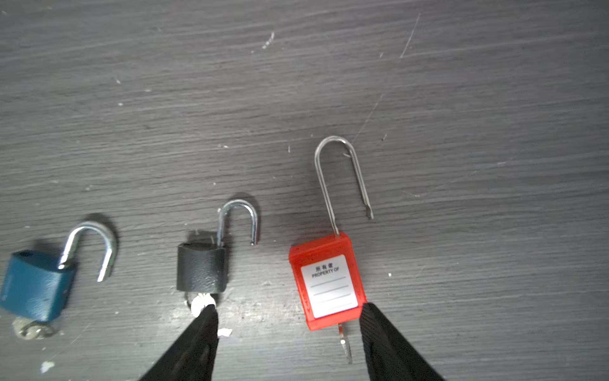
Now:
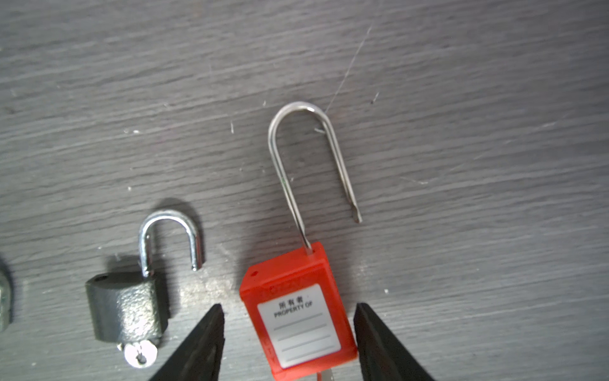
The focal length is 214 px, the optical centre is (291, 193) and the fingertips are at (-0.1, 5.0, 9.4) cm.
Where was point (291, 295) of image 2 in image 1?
[325, 261]
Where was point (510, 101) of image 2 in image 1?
[474, 146]
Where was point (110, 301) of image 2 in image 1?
[194, 259]
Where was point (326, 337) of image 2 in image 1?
[347, 296]
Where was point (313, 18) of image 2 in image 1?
[347, 87]
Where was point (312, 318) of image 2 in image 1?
[338, 280]
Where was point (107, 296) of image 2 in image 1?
[193, 255]
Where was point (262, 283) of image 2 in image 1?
[306, 251]
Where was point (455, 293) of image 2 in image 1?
[441, 281]
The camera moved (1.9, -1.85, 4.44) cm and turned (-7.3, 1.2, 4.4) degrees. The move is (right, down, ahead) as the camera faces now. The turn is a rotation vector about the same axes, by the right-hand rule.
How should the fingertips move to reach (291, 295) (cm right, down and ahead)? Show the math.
In image 1: (325, 261)
Lens distortion: small
With the camera's turn undone = (325, 261) rotated by (7.3, -1.2, -4.4) degrees = (323, 229)
Parallax in y = 229 − 295 = -66 px
Pixels from centre = 229 − 193 = 36 px
Depth = (focal length × move down − pixels from centre × move ahead) / parallax = (214 × (-1.85) − 36 × 4.44) / (-66) = (-395.9 − 159.84) / (-66) = -555.74 / (-66) = 8.4 cm
Right of the camera ≈ 0.0 cm
Down from the camera ≈ 3.8 cm
Offset = (right, down, depth) − fingertips = (0.0, 3.8, 8.4) − (-0.1, 5.0, 9.4) = (0.1, -1.2, -1.0) cm
Between the fingers? maybe
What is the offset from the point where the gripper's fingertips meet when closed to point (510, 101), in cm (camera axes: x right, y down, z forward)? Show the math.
In image 1: (474, 146)
Lens distortion: small
With the camera's turn undone = (474, 146) rotated by (7.3, -1.2, -4.4) degrees = (468, 103)
Parallax in x = 468 − 510 = -42 px
Pixels from centre = 468 − 291 = 177 px
Depth = (focal length × move right − pixels from centre × move ahead) / parallax = (214 × 1.9 − 177 × 4.44) / (-42) = (406.6 − 785.88) / (-42) = -379.28 / (-42) = 9.0 cm
Right of the camera ≈ 9.3 cm
Down from the camera ≈ -3.6 cm
Offset = (right, down, depth) − fingertips = (9.3, -3.6, 9.0) − (-0.1, 5.0, 9.4) = (9.4, -8.6, -0.4) cm
Between the fingers? no
